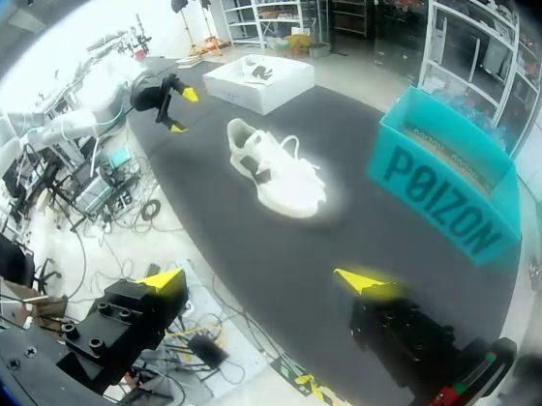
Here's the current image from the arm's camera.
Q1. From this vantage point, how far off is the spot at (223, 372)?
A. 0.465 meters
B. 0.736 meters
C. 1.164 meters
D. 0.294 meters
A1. B

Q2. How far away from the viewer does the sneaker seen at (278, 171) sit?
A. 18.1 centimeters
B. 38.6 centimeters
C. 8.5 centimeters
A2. B

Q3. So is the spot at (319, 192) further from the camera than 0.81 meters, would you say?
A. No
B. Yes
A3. A

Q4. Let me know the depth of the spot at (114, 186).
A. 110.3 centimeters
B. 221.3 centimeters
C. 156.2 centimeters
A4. C

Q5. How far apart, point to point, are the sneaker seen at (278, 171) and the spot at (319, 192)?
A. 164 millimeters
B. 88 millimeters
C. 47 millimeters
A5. B

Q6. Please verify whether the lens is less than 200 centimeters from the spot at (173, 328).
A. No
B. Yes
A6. B

